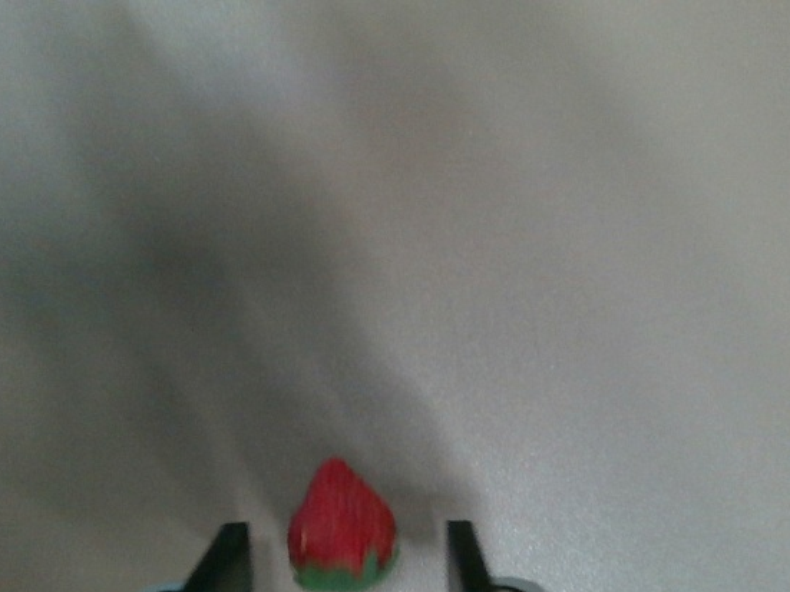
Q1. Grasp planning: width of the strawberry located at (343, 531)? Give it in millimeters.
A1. Something like 30 millimeters.

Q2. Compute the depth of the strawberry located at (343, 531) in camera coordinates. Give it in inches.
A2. The camera is 5.8 inches from the strawberry located at (343, 531).

